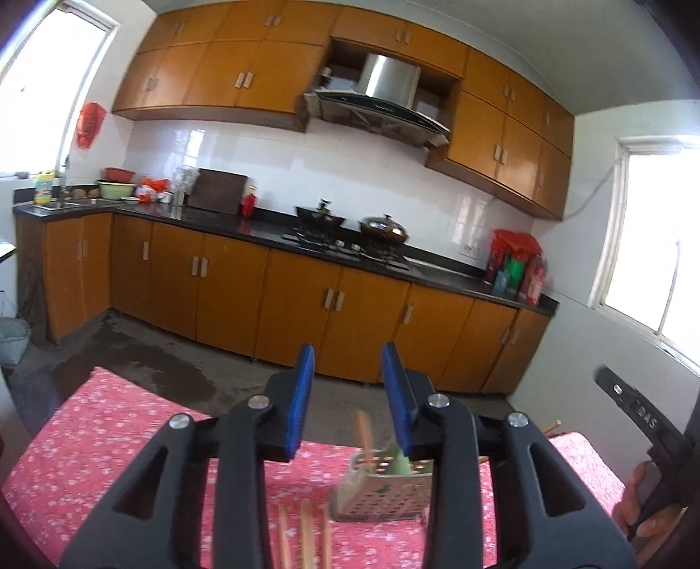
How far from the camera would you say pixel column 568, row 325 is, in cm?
140.5 centimeters.

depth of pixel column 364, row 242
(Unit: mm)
1665 millimeters.

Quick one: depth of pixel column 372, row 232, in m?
1.572 meters.

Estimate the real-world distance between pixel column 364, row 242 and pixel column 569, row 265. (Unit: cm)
155.7 centimeters.

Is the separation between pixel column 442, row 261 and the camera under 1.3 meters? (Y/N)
N.

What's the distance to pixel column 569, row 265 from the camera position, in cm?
149.5 centimeters.

